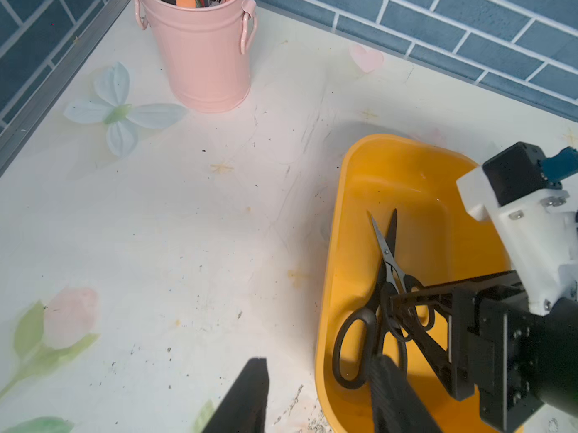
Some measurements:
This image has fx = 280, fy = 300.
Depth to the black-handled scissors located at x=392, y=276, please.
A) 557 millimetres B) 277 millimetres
B
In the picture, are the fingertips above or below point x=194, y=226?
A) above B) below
B
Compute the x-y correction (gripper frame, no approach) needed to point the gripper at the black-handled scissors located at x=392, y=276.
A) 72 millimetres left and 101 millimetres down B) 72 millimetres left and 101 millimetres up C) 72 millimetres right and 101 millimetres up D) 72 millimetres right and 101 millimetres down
D
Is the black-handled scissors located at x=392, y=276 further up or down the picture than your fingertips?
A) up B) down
A
